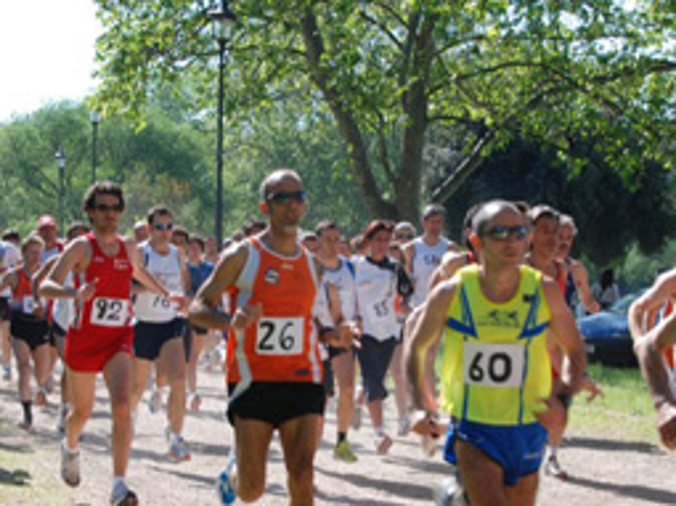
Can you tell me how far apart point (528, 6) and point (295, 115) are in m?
24.6

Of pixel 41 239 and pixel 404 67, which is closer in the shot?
pixel 41 239

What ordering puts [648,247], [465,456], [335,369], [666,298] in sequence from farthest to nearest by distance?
[648,247]
[335,369]
[666,298]
[465,456]

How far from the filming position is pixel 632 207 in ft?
182

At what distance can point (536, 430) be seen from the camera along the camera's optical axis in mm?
6071

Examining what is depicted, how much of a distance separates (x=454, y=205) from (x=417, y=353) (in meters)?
50.5

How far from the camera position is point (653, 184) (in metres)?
53.9

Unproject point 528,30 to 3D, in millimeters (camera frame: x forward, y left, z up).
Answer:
(18803, -2464, 2869)

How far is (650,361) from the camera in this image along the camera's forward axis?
560 centimetres

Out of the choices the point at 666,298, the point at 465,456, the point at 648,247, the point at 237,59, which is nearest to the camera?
the point at 465,456

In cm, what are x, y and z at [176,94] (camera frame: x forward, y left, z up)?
(3197, 358, 351)

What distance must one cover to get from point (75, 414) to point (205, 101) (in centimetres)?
2318

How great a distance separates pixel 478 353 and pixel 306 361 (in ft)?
4.60

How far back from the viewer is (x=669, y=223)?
57008 mm

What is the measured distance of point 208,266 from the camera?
18744 millimetres

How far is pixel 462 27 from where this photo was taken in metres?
25.2

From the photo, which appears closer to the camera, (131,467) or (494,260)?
(494,260)

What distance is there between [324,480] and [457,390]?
631 cm

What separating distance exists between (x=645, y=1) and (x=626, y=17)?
1.47m

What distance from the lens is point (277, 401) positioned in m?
7.23

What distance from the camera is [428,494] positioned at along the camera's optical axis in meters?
11.6

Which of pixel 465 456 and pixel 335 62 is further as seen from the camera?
pixel 335 62

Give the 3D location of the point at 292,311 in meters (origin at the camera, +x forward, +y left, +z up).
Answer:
(7.37, 0.23, -0.30)
